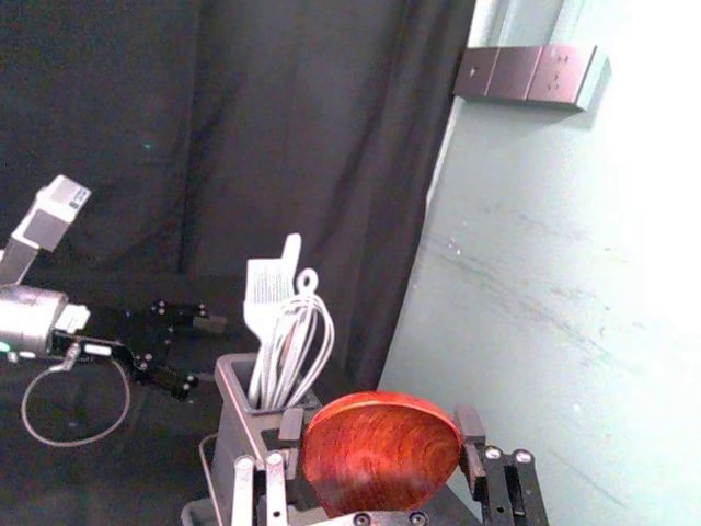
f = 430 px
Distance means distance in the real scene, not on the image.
The segment joining the spot at (209, 174) and the spot at (541, 321) has a length of 65.2 cm.
The distance between the lens and the spot at (625, 278) is 62.9 cm.
The estimated distance from the spot at (363, 141) to the spot at (625, 278) is 53.3 cm.
Relative to the camera, the spot at (241, 441) sits at a depth of 27.1 cm.
Along the camera's viewing axis, the spot at (363, 141) is 88.6 cm out.
The spot at (209, 174) has a depth from the camera of 80.8 cm.
Measured from the camera, the spot at (126, 286) is 75.6 cm away.
